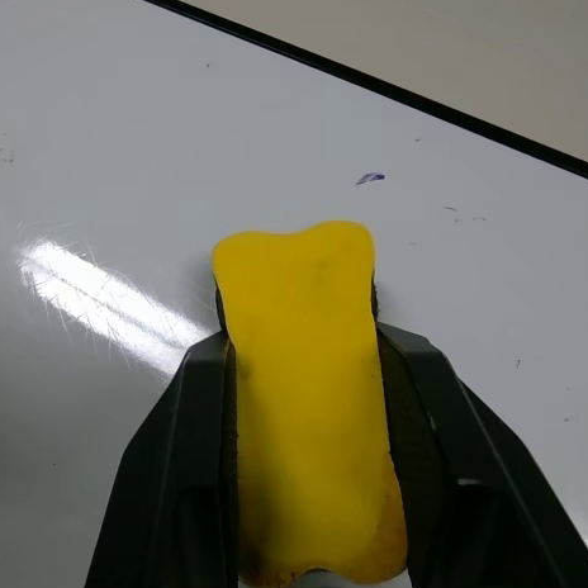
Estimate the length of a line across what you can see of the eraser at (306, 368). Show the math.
True span ≈ 6.4 cm
Opposite edges: (294, 234), (326, 568)
Span in the image = √((326 − 294)² + (568 − 234)²) = 336 px
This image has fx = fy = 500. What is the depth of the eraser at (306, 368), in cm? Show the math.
Distance = focal length × true span / span in the image = 500 × 6.4 / 336 = 9.5 cm
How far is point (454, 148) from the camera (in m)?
0.139
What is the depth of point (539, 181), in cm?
13.6
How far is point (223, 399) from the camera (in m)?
0.075
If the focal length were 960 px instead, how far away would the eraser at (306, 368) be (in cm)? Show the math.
Distance = focal length × true span / span in the image = 960 × 6.4 / 336 = 18.3 cm
